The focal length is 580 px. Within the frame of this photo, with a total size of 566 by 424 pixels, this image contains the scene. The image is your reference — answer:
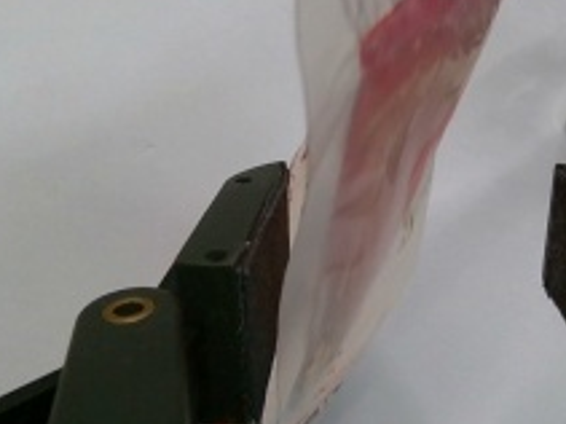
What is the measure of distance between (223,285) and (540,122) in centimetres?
31.7

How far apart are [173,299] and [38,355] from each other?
0.171m

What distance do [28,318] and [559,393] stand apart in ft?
0.728

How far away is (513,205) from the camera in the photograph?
30.1 centimetres

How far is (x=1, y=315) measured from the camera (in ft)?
0.752

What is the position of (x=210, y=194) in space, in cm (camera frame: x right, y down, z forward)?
(-3.2, -0.8, 27.2)

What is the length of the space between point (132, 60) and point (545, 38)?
273mm

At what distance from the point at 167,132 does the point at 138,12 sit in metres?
0.086

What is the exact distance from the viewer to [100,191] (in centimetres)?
26.4

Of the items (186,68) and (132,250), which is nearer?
(132,250)

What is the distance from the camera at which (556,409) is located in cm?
24.4

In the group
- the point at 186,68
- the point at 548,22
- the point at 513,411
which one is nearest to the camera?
the point at 513,411

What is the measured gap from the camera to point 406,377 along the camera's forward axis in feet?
0.791

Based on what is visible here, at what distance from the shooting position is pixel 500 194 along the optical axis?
11.94 inches

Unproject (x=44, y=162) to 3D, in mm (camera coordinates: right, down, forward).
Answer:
(-102, -22, 268)

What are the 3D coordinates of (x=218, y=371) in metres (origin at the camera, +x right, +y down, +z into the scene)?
(-0.008, 0.021, 0.080)

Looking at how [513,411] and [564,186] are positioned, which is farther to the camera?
[513,411]

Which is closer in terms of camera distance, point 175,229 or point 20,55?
point 175,229

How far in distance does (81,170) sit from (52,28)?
91 millimetres

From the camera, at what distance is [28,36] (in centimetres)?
30.5

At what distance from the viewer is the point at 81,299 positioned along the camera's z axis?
237 millimetres

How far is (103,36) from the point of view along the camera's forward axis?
314mm

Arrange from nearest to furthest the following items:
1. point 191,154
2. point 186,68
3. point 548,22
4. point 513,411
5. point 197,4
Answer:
point 513,411 < point 191,154 < point 186,68 < point 197,4 < point 548,22
